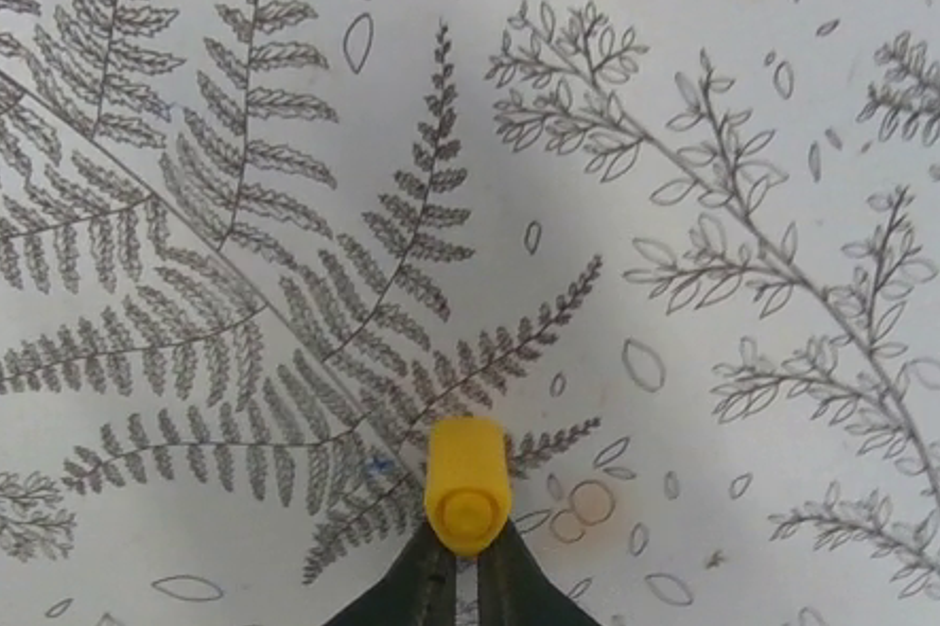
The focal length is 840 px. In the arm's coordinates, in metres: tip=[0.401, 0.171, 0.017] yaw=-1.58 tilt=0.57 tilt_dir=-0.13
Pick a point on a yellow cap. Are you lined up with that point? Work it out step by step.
Yellow cap: at (465, 463)
Going straight down, the gripper lands at: (465, 520)
Gap right in the image ~ -0.001 m
Gap up in the image ~ 0.017 m
Image right, in the arm's axes = (cos(yaw), sin(yaw)) = (cos(-1.58), sin(-1.58)) = (-0.009, -1.000)
Image up, in the arm's axes = (-sin(yaw), cos(yaw)) = (1.000, -0.009)
Move = gap right * image right + gap up * image up = -0.001 * (-0.009, -1.000) + 0.017 * (1.000, -0.009) = (0.017, 0.001) m
New position = tip + move = (0.401, 0.171) + (0.017, 0.001) = (0.418, 0.172) m
Length of the move = sqrt(0.017**2 + 0.001**2) = 0.017 m
Lined up (within 0.02 m)? 0.017 < 0.02, so yes
